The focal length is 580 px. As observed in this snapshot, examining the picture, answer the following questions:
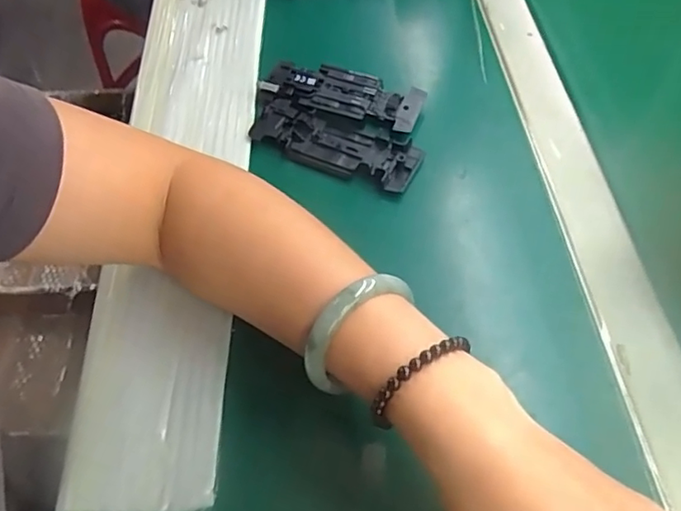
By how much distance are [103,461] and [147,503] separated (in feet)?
0.113

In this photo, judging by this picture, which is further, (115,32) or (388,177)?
(115,32)

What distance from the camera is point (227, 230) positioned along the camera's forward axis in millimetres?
301

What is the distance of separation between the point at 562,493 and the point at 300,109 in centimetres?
32.2

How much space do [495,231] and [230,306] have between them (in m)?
0.306

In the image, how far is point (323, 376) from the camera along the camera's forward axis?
10.88 inches

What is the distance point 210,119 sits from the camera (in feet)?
1.473

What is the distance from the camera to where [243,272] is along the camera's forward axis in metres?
0.300

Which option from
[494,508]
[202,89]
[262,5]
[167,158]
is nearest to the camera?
[494,508]

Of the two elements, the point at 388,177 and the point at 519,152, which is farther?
the point at 519,152

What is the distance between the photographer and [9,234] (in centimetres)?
25.8

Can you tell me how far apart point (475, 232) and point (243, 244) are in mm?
316

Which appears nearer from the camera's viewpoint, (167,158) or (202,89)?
(167,158)

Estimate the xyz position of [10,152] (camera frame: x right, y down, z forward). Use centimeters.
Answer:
(-14.4, -4.5, 25.6)

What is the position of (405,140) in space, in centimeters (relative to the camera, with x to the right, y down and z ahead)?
(4.7, -8.3, 41.9)

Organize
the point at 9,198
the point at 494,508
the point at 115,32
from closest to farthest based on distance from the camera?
the point at 494,508 < the point at 9,198 < the point at 115,32

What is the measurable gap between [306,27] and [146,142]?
0.290m

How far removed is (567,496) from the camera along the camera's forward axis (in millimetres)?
214

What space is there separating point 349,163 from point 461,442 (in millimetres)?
238

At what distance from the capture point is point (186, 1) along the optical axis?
53.6cm

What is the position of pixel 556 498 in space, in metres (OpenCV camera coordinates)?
(0.079, 0.088, 0.213)

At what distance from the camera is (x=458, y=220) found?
0.567 meters

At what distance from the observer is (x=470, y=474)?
0.728 ft
